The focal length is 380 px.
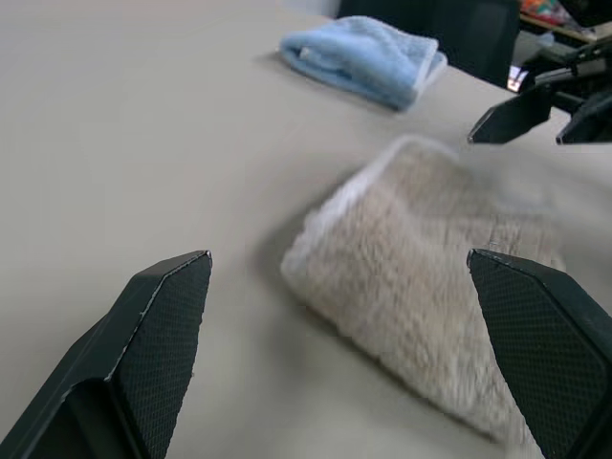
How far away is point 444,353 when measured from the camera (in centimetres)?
14.7

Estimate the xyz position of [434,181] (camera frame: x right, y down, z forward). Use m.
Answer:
(0.077, -0.031, 0.227)

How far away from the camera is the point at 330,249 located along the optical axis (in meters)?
0.153

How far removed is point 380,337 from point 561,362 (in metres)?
0.086

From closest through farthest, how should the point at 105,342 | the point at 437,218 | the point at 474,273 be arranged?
1. the point at 105,342
2. the point at 474,273
3. the point at 437,218

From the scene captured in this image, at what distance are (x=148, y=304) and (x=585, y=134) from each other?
0.229 metres

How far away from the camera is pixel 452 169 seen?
23.7 centimetres

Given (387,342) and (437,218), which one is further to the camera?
(437,218)

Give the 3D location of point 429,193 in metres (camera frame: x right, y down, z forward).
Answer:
(0.072, -0.022, 0.220)

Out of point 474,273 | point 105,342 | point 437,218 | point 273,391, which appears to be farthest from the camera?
point 437,218

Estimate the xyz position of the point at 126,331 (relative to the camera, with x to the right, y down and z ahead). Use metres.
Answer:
(-0.030, 0.016, 0.061)

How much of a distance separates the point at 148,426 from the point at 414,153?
0.209 metres

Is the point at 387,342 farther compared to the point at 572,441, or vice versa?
the point at 387,342

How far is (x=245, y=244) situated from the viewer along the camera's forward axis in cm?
18.8

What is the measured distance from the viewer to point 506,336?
83 mm

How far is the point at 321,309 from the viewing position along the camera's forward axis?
0.155m

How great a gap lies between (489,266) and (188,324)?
2.88 inches

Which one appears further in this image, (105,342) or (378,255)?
(378,255)

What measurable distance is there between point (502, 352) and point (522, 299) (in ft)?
0.049

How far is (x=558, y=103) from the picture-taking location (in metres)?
0.259

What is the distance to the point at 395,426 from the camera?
0.135 meters

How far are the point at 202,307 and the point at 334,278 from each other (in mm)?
66

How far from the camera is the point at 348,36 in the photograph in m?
0.408
